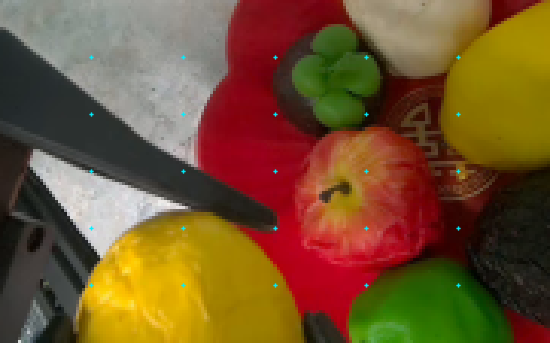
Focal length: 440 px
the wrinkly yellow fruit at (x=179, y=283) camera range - 83 mm.
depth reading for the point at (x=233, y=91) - 267 mm.
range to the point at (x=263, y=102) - 275 mm.
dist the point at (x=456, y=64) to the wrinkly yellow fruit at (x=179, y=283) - 190 mm.
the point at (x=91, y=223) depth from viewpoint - 363 mm.
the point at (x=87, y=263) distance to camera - 363 mm.
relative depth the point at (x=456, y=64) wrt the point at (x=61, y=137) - 139 mm.
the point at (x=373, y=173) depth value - 210 mm.
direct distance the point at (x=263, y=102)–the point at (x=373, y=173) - 91 mm.
